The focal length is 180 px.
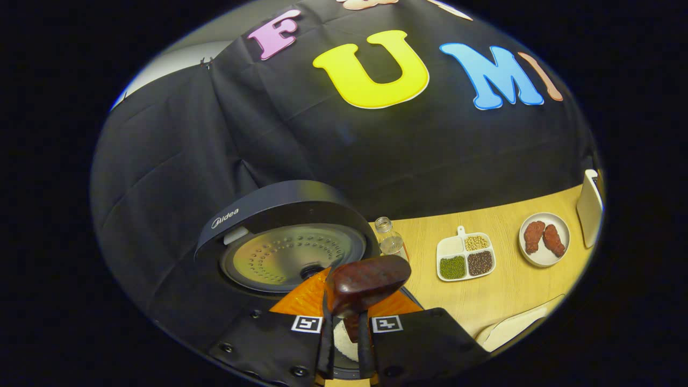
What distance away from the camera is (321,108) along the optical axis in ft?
1.874

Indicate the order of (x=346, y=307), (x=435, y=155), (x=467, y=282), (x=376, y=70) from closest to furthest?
(x=346, y=307)
(x=467, y=282)
(x=376, y=70)
(x=435, y=155)

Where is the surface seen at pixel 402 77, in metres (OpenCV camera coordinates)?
(0.175, -0.407, 0.375)

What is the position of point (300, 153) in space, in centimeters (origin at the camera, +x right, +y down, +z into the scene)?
(-19.2, -21.8, 72.5)

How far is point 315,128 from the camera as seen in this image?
0.626 metres

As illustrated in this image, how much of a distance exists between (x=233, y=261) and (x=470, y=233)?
1.913 feet

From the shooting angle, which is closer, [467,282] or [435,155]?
[467,282]

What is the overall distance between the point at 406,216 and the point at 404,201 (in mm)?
82

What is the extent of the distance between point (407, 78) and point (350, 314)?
0.592 m

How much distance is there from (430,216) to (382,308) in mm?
571

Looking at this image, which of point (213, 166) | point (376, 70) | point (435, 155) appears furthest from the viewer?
point (213, 166)

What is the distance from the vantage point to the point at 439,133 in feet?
1.491

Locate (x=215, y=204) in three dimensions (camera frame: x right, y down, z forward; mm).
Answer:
(-600, 38, 647)

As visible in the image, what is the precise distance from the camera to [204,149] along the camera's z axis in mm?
618

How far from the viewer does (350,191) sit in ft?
2.252

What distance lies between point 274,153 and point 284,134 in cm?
11.6

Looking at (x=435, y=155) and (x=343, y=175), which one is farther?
(x=343, y=175)

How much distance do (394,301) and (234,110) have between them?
3.293 ft

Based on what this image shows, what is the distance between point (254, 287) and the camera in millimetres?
213

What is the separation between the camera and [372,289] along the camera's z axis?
0.058 m

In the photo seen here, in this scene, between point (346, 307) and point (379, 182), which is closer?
point (346, 307)

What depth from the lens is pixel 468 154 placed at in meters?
0.454

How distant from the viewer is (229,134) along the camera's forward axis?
73.3 centimetres
